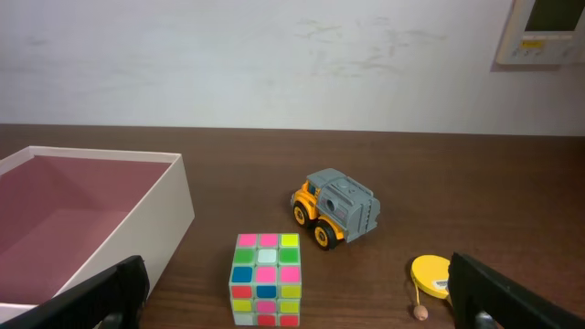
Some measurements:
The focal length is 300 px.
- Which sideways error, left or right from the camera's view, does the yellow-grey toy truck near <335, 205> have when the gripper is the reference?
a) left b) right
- b
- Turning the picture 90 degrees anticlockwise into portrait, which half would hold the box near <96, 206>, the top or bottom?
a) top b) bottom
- b
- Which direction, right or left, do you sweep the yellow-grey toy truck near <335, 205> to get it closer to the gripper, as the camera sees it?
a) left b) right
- a
